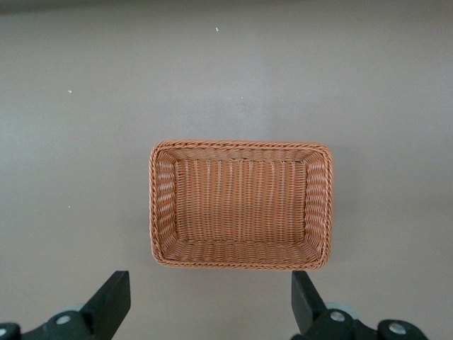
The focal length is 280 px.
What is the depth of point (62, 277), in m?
0.596
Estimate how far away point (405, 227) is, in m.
0.569
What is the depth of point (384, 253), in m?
0.574
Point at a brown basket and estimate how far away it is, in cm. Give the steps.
Location: (235, 205)
Edge pixels: (150, 202), (331, 207)
Size in pixels = √((331 - 150)² + (207 - 202)²) = 181 px
Actual size ≈ 33.7 cm
Depth = focal length · actual size / size in pixels = 280 · 33.7 / 181 = 52.1 cm
